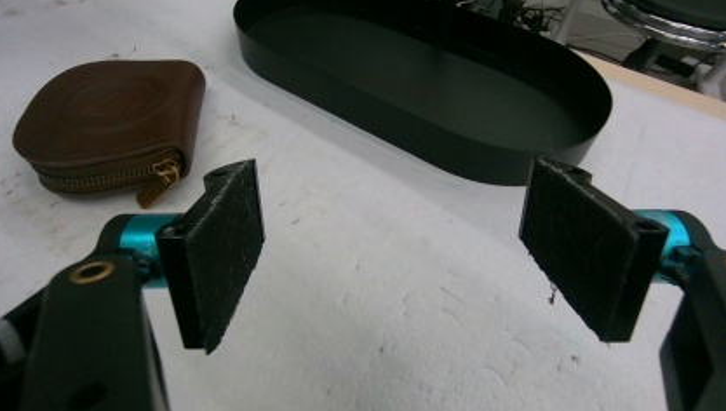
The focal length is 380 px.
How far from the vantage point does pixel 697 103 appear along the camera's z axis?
31.3 cm

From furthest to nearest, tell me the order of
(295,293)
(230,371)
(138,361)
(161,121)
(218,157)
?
(218,157)
(161,121)
(295,293)
(230,371)
(138,361)

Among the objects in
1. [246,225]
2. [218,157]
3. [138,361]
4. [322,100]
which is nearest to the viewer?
[138,361]

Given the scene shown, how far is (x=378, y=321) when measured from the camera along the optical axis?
0.172 metres

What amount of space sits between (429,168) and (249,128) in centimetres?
12.0

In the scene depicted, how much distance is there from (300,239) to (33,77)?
0.245 meters

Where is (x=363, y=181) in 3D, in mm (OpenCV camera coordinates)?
(0, -14, 227)

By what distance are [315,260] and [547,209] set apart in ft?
0.388

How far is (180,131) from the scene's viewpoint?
0.201m

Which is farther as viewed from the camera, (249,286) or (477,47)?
(477,47)

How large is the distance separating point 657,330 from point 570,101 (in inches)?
6.89

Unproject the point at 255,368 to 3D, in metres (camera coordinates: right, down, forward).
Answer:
(-0.044, 0.067, 0.155)

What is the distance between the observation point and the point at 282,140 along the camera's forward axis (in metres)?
0.245

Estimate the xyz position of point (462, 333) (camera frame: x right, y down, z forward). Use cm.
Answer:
(4.5, 5.8, 17.1)

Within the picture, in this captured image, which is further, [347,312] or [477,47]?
[477,47]

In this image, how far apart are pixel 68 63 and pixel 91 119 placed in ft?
0.444

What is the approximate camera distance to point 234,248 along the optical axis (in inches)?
3.61

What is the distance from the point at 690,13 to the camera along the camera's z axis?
730mm

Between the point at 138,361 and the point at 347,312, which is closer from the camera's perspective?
the point at 138,361

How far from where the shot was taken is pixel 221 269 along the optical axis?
3.34 inches

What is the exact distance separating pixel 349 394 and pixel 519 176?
15.4cm

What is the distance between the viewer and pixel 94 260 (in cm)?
7.0

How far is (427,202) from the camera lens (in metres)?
0.219
